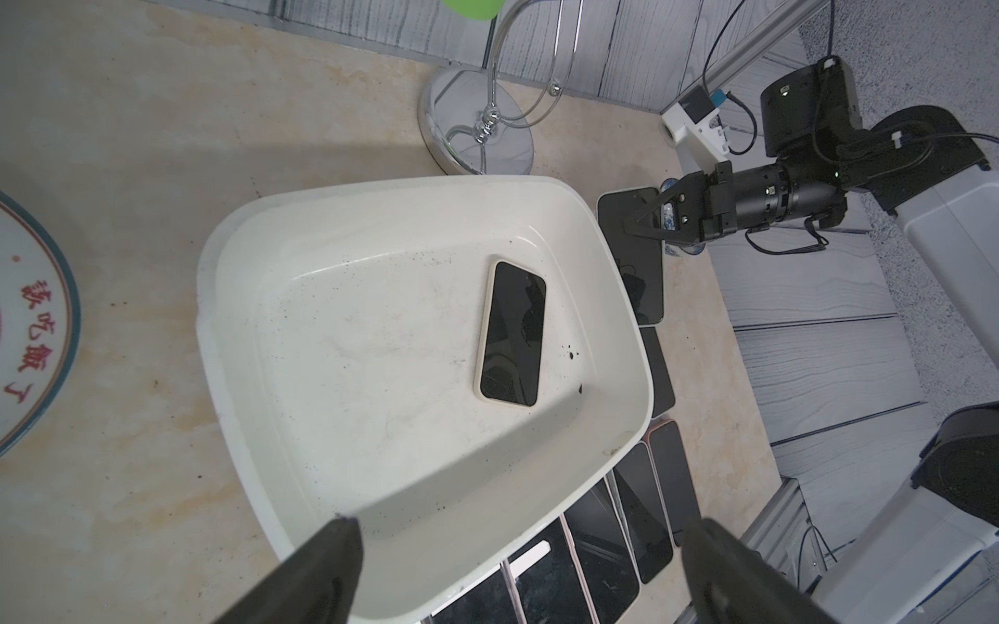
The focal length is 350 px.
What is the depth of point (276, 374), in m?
0.261
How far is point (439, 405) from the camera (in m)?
0.331
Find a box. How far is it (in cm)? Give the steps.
Position in the image: (375, 354)
Opposite edges: (229, 449), (630, 306)
Size in the image = sqrt((630 - 229)**2 + (449 - 306)**2) = 426 px
Real size ~ 35.4 cm
Distance = focal length * real size / size in the image = 350 * 35.4 / 426 = 29.1 cm
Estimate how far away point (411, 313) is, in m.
0.334
